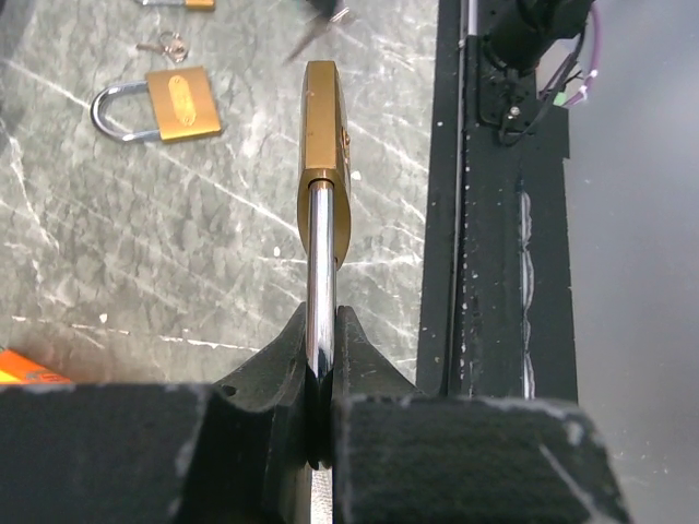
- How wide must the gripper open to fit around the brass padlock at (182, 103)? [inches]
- 2.2 inches.
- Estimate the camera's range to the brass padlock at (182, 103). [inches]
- 14.5 inches.
